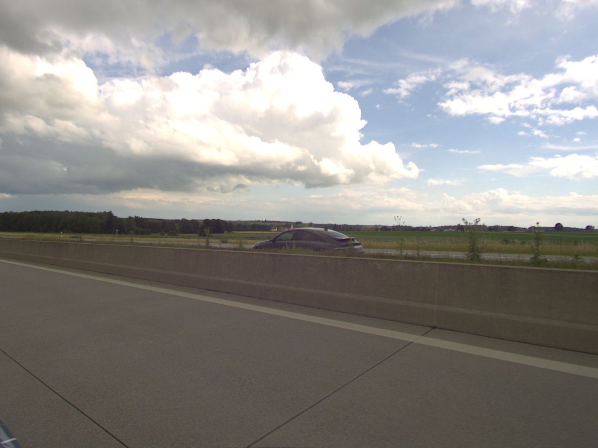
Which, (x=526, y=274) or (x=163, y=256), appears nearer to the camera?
(x=526, y=274)

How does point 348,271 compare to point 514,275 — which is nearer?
point 514,275

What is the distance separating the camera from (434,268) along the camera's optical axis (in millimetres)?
5626

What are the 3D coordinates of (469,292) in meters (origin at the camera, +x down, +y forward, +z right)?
(0.91, 5.26, 2.31)

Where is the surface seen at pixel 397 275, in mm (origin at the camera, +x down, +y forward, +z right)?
(773, 5911, 1521)

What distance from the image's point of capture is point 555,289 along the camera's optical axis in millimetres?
4719

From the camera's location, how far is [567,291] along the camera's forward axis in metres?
4.68

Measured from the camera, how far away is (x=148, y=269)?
33.5 feet

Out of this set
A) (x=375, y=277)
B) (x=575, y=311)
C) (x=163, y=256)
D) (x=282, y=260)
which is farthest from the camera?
(x=163, y=256)

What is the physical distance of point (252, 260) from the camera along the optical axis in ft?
25.9

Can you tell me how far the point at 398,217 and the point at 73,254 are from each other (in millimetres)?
12125

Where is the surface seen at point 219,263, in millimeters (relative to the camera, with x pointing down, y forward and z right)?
(870, 8425, -1813)

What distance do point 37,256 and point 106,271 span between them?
683cm

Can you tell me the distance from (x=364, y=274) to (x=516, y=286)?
2153mm

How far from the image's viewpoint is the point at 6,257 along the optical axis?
18541mm

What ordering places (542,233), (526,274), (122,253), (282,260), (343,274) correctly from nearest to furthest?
(526,274), (542,233), (343,274), (282,260), (122,253)

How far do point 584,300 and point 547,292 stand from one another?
0.35 meters

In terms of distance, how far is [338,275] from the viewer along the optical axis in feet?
21.5

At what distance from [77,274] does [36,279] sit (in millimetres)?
1107

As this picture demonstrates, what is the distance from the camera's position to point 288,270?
720 cm

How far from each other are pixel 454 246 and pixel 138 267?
9.03 meters

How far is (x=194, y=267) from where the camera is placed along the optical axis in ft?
29.6

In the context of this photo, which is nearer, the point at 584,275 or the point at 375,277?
the point at 584,275
